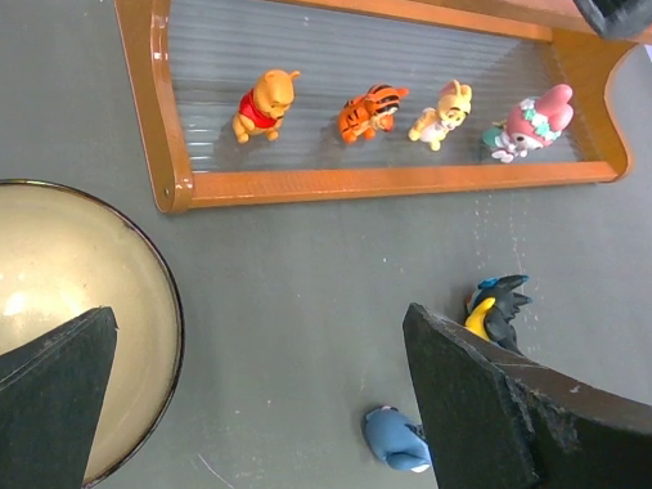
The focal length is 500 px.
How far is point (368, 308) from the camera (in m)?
0.353
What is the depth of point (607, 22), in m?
0.138
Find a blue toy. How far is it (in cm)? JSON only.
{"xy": [395, 440], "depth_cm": 29.8}
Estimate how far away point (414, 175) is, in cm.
38.1
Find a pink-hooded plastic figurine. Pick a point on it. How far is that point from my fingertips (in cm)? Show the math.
Where the fingertips would meet: pixel (257, 319), depth ~ 14.9 cm
Pink-hooded plastic figurine: pixel (535, 121), depth ~ 39.5 cm
Ahead = object depth - fingertip depth = 39.5 - 14.9 = 24.6 cm
Right of the fingertips ~ 22.2 cm
Down from the fingertips ~ -12.5 cm
Distance = sqrt(ahead**2 + right**2 + down**2) = sqrt(24.6**2 + 22.2**2 + (-12.5)**2) = 35.4 cm
